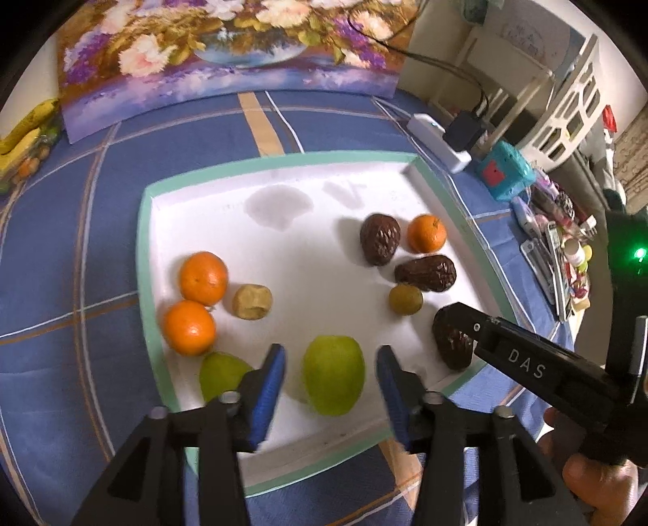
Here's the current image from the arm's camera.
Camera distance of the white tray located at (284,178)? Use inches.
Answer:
That's 8.7 in.
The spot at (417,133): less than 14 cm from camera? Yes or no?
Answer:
No.
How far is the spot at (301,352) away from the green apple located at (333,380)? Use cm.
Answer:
~3.9 cm
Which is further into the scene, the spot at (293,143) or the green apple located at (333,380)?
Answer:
The spot at (293,143), by depth.
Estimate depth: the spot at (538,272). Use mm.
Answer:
296 mm or so.
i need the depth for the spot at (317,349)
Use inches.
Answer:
It's about 5.9 in away.
